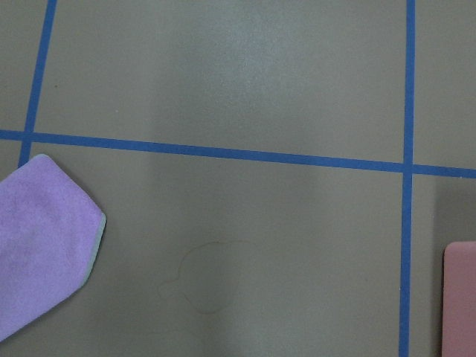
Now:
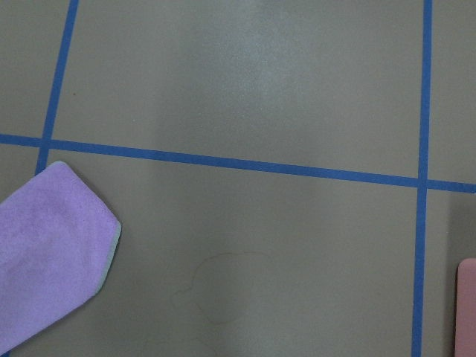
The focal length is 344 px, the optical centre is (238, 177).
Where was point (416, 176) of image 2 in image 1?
[401, 161]
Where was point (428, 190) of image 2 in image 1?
[414, 175]
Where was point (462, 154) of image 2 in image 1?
[447, 139]
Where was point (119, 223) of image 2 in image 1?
[103, 214]
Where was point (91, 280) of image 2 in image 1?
[77, 272]
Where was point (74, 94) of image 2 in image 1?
[56, 85]
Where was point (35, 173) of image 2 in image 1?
[17, 166]
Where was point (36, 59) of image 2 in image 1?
[17, 52]
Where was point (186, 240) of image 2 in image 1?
[172, 230]
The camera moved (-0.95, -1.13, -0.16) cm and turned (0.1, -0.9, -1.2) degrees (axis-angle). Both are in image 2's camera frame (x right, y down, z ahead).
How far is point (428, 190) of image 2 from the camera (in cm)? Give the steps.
In image 1: (414, 175)
Lens distortion: small
With the camera's turn undone = (414, 175) rotated by (-0.1, 0.9, 1.2) degrees = (421, 179)
Parallax in y = 179 − 190 = -11 px
Pixels from centre = 179 − 177 = 2 px
Depth = (focal length × move down − pixels from centre × move ahead) ÷ parallax = (344 × (-1.13) − 2 × (-0.16)) ÷ (-11) = (-388.72 − (-0.32)) ÷ (-11) = -388.4 ÷ (-11) = 35.3 cm
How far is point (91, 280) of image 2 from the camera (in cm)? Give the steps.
In image 1: (77, 272)
Lens distortion: small
With the camera's turn undone = (77, 272) rotated by (-0.1, 0.9, 1.2) degrees = (82, 269)
Parallax in y = 269 − 280 = -11 px
Pixels from centre = 269 − 177 = 92 px
Depth = (focal length × move down − pixels from centre × move ahead) ÷ parallax = (344 × (-1.13) − 92 × (-0.16)) ÷ (-11) = (-388.72 − (-14.72)) ÷ (-11) = -374 ÷ (-11) = 34.0 cm
